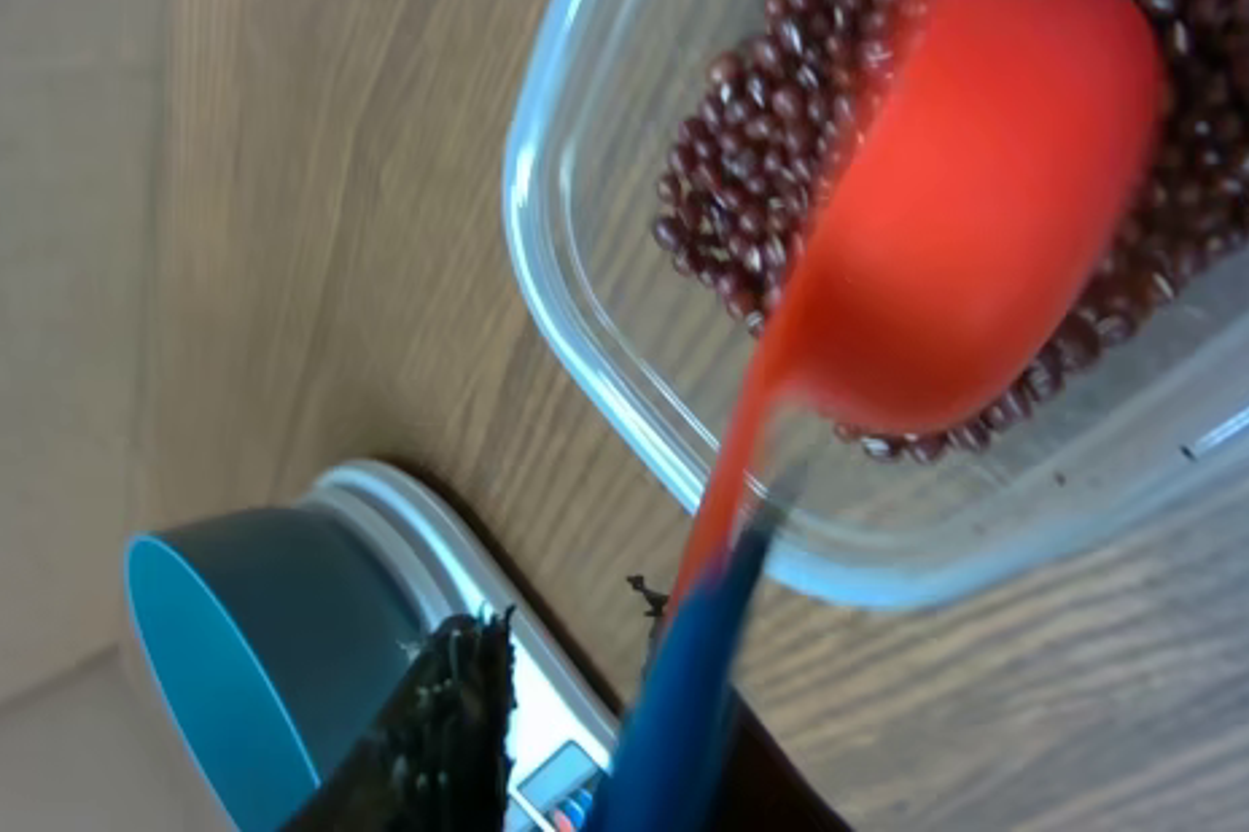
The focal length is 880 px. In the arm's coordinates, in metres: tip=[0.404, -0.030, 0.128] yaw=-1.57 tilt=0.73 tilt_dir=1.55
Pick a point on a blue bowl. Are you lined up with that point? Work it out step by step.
Blue bowl: pixel (278, 620)
Where the gripper would land, going straight down: (1017, 313)
Offset right in the image ≈ -0.181 m
Offset up in the image ≈ -0.134 m
Image right, in the arm's axes = (cos(yaw), sin(yaw)) = (cos(-1.57), sin(-1.57)) = (0.001, -1.000)
Image up, in the arm's axes = (-sin(yaw), cos(yaw)) = (1.000, 0.001)
Move = offset right · image right + offset up · image up = -0.181 · (0.001, -1.000) + (-0.134) · (1.000, 0.001) = (-0.134, 0.181) m
Target = tip + move = (0.404, -0.030) + (-0.134, 0.181) = (0.270, 0.151) m
Length of the move = √((-0.134)² + 0.181²) = 0.225 m
Lined up (within 0.02 m)? 0.225 ≥ 0.02, so no
